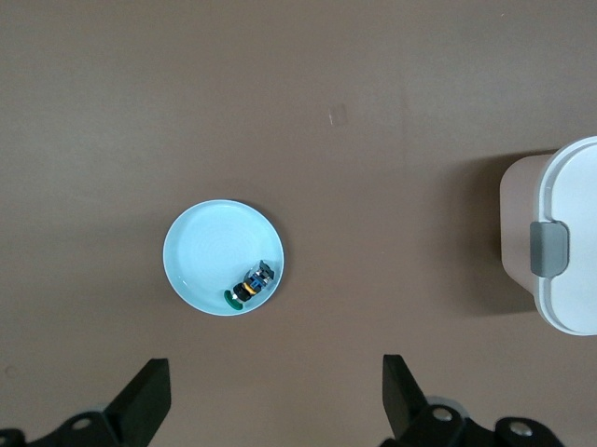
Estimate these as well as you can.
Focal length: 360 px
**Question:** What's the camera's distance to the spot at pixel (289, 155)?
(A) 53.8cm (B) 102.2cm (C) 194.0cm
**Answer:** A

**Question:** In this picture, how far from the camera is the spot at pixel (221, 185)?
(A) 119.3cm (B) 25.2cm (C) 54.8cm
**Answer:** C

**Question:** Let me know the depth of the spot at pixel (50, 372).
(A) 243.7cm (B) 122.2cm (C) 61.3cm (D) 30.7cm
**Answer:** C

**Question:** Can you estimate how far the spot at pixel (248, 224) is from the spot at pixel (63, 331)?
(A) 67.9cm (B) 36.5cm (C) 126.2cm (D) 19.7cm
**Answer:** B

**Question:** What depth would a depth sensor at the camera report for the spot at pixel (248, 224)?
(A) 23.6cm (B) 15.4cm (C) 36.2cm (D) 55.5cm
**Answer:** D

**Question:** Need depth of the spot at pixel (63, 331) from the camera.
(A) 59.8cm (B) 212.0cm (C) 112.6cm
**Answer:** A

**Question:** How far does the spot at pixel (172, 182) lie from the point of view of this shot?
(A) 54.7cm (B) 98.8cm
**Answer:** A

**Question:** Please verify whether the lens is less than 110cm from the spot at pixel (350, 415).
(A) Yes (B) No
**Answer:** A

